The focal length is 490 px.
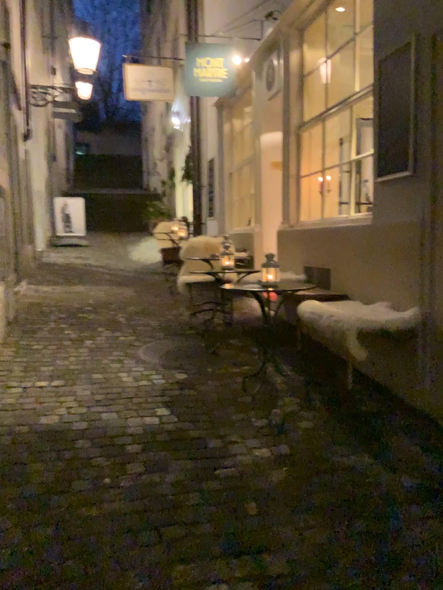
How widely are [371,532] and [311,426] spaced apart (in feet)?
2.95

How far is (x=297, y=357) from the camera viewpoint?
154 inches

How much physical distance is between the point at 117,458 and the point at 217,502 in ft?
1.88

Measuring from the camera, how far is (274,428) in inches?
111

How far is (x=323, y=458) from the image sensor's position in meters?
2.47

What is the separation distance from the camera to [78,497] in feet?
6.86

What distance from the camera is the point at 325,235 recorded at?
4.15 meters

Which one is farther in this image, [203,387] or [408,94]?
[203,387]

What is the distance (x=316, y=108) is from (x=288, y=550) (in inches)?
156

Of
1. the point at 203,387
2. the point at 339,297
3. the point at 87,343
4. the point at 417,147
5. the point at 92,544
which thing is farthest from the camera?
the point at 87,343

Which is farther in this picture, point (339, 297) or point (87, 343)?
point (87, 343)

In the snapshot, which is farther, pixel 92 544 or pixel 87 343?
pixel 87 343

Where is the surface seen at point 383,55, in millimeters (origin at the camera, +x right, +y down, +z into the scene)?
(1041, -1496, 3150)

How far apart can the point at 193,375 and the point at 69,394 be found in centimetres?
91

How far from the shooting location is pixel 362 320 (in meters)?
2.96

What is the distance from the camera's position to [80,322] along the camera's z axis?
4840mm

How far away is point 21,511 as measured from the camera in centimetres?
198

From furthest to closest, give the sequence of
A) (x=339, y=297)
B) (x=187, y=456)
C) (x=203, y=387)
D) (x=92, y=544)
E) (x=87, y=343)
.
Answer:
(x=87, y=343), (x=339, y=297), (x=203, y=387), (x=187, y=456), (x=92, y=544)

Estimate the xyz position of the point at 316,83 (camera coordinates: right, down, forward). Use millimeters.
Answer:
(904, -1946, 4648)

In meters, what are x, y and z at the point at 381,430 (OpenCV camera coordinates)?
(0.88, 0.79, 2.71)

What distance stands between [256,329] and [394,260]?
6.14 feet

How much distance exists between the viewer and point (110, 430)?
8.85 feet

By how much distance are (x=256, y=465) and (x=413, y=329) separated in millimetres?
1240
